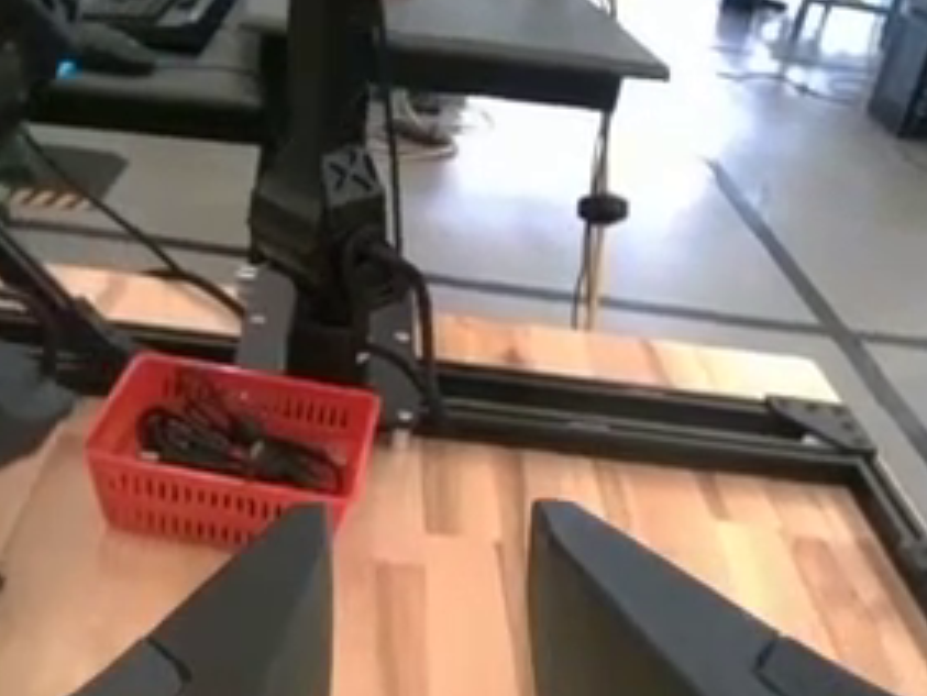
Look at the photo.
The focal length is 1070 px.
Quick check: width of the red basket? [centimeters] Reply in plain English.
15.2 centimetres or so.
